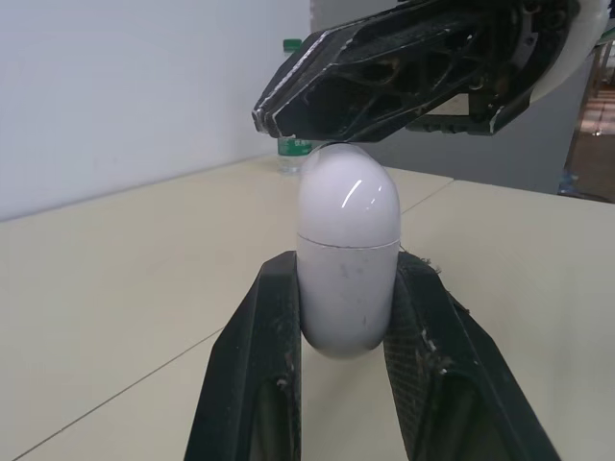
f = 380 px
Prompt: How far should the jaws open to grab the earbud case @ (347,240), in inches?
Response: Approx. 0.8 in

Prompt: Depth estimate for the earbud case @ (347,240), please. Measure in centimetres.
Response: Approx. 6.9 cm

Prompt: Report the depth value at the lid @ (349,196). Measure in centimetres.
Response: Approx. 7.0 cm

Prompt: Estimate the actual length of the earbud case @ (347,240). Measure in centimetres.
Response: Approx. 4.4 cm

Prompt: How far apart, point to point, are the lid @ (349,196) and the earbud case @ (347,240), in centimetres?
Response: Approx. 0.8 cm

